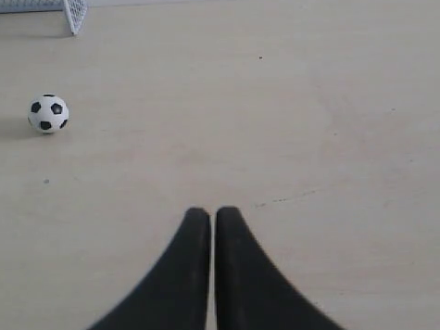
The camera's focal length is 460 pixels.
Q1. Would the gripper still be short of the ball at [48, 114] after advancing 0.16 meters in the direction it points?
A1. Yes.

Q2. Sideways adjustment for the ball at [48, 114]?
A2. It comes to 0.148 meters left.

